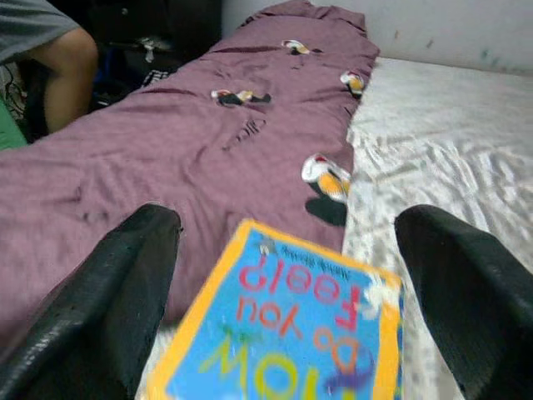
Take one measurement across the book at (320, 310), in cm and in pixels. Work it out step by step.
Physical span ≈ 18.1 cm
Edge pixels: (188, 310), (401, 310)
Apparent span = 401 − 188 = 213 px
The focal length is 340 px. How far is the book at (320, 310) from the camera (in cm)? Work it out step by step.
Depth = focal length × physical span ÷ apparent span = 340 × 18.1 ÷ 213 = 28.9 cm
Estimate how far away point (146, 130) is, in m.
0.544
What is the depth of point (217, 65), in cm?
88.5
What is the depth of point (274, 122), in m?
0.579
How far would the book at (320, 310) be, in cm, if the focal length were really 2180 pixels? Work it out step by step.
Depth = focal length × physical span ÷ apparent span = 2180 × 18.1 ÷ 213 = 185.2 cm
